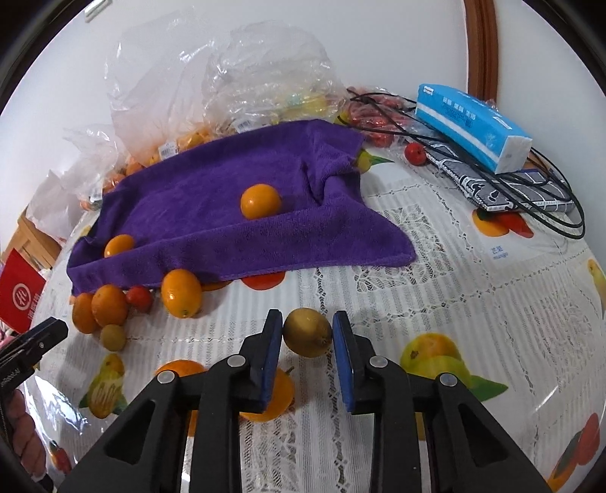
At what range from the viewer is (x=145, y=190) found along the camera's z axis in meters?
0.30

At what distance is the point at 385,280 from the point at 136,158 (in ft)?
1.53

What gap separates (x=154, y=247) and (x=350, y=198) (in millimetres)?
152

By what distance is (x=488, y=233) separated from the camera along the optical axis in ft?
0.51

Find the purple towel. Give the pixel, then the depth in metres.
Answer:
(212,211), 0.224 metres

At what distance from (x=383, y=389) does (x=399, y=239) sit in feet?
0.38

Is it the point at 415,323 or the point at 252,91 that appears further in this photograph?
the point at 252,91

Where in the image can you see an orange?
[181,293]

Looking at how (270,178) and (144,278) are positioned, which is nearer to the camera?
(144,278)

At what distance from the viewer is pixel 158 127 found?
28.9cm

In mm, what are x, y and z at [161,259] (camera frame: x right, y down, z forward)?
(-115, 1, 158)

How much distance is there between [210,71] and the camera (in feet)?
0.72

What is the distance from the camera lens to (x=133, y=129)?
0.25 m

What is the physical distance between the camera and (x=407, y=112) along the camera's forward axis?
280 millimetres

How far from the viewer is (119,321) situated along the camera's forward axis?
149 millimetres

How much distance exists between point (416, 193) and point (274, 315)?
0.17 meters

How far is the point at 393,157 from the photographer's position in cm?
24.4

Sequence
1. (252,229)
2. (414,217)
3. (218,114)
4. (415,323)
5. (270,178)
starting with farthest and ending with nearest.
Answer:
(218,114) → (270,178) → (414,217) → (252,229) → (415,323)

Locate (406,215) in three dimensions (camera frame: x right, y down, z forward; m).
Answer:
(0.084, -0.037, 0.185)

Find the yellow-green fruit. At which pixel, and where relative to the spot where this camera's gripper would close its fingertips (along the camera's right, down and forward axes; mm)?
(307,336), offset (-1, 3, -17)
